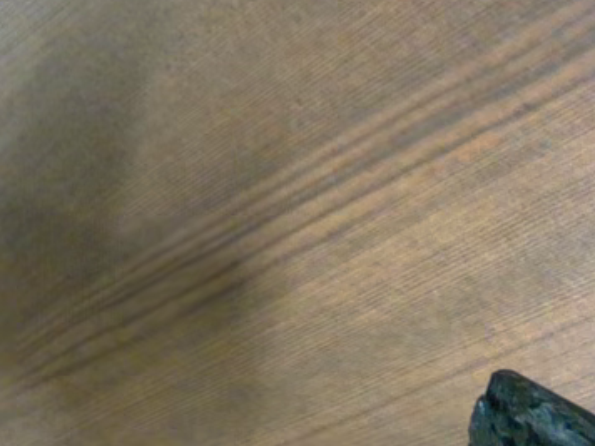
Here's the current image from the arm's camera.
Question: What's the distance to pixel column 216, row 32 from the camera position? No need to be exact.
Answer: Around 25 cm

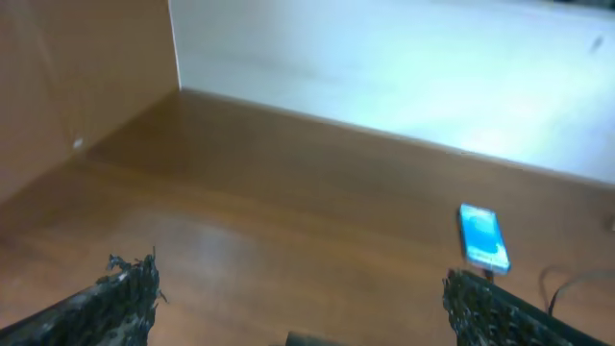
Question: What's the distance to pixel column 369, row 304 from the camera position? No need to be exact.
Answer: Around 47 cm

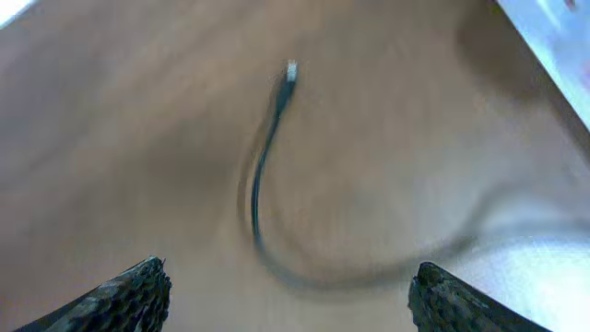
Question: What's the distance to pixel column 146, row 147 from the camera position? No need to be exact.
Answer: Around 22 cm

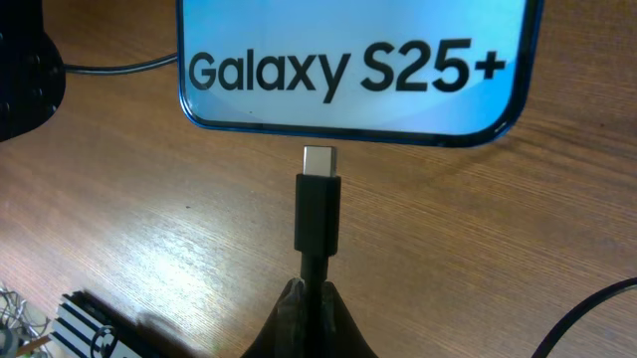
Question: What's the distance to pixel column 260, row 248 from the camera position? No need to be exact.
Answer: Around 34 cm

